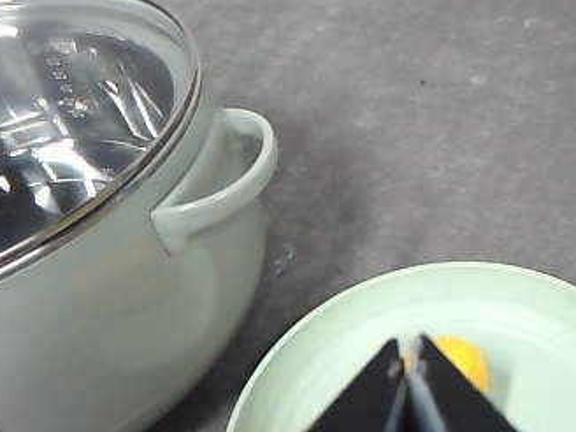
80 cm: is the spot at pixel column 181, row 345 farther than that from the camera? No
